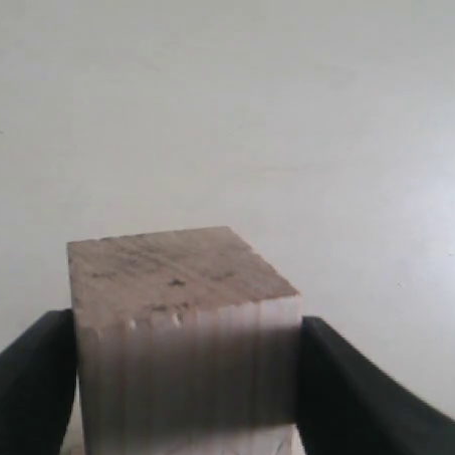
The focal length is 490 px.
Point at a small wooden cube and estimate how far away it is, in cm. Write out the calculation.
Position in the image: (189, 320)
Opposite edges: (79, 367), (297, 349)
Apparent span = sqrt((297 - 79)**2 + (367 - 349)**2) = 219 px
Real span ~ 4.9 cm
Distance from the camera = focal length * real span / apparent span = 490 * 4.9 / 219 = 11.0 cm
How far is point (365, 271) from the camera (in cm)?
28.1
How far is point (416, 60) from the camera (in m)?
0.267
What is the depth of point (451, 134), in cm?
28.2
